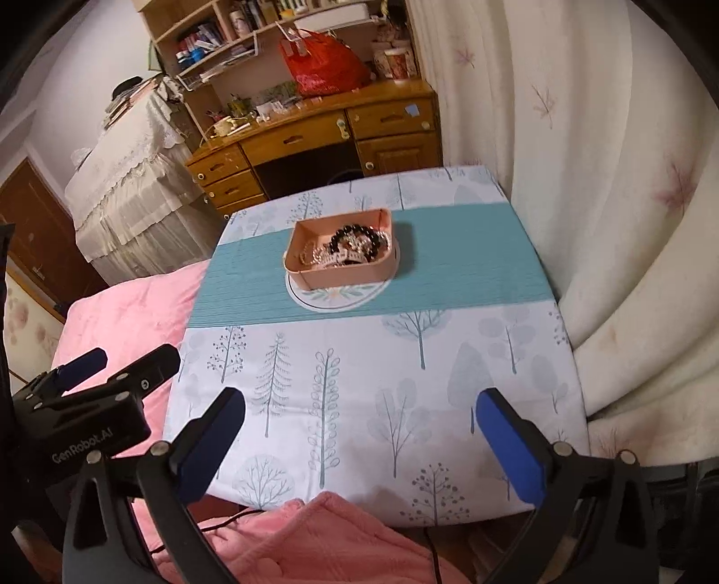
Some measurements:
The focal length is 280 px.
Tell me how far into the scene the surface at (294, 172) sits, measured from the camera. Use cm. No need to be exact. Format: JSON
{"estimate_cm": 142}
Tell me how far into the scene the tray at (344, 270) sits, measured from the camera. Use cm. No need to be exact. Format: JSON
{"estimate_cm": 40}
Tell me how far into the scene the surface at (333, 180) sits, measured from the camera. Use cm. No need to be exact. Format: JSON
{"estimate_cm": 145}
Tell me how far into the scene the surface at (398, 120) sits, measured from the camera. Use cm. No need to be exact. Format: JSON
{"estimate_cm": 88}
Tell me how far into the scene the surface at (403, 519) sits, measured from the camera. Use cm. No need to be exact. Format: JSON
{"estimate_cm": 24}
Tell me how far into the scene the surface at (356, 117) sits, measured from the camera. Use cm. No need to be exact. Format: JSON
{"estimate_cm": 88}
